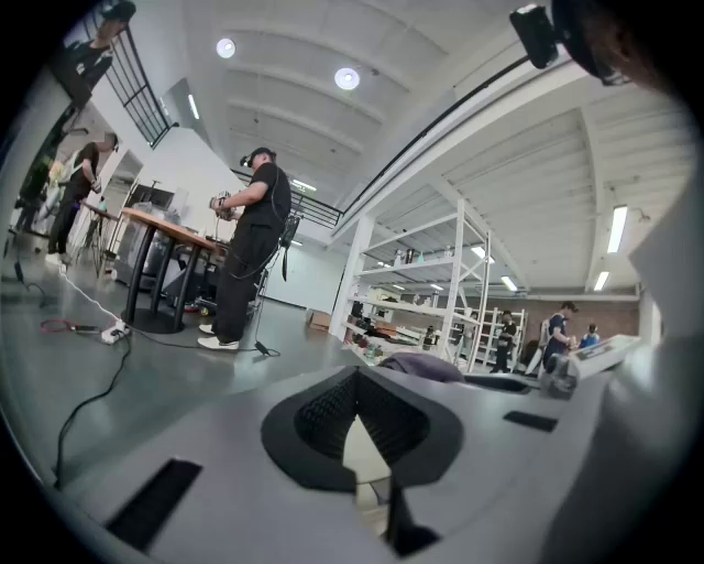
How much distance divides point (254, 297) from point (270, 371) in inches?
68.26

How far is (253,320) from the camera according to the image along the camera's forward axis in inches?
86.41

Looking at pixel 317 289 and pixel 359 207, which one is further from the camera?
pixel 317 289

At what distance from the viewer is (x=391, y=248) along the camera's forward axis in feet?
7.72

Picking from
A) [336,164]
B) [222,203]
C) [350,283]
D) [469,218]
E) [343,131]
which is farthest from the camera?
[336,164]

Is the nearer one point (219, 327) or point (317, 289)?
point (219, 327)

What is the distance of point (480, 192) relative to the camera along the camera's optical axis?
1.90 metres

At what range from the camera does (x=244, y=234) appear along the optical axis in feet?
3.34

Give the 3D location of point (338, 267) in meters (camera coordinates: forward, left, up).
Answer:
(6.414, 0.572, 0.655)

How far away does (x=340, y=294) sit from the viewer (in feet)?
9.55

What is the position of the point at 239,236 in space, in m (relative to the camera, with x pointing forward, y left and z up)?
(1.016, 0.804, 0.337)

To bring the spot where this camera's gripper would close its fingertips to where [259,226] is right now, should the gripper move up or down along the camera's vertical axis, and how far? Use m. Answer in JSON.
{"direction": "up", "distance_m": 0.463}

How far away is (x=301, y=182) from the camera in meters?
6.59

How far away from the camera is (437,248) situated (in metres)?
1.95

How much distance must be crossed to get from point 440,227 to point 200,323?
8.436 feet

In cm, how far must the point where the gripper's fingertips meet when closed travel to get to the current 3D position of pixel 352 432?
84.5

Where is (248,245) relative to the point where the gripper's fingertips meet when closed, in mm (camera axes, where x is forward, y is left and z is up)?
(918, 738, 324)

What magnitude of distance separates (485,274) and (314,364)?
72.79 inches

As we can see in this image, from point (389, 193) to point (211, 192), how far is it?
3573 mm

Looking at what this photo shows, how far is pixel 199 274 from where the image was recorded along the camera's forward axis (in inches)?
57.18

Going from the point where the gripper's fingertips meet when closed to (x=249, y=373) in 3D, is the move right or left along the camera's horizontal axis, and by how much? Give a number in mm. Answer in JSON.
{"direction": "left", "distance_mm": 664}

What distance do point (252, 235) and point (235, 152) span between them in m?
7.32

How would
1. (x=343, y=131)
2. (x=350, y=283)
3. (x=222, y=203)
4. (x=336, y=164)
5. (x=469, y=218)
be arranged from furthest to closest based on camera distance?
1. (x=336, y=164)
2. (x=343, y=131)
3. (x=350, y=283)
4. (x=469, y=218)
5. (x=222, y=203)

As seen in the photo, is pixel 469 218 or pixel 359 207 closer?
pixel 469 218

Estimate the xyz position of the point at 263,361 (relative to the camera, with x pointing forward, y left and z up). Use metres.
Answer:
(1.108, 0.682, -0.595)

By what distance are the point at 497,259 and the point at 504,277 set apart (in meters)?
0.58

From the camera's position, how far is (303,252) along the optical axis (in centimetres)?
585.8
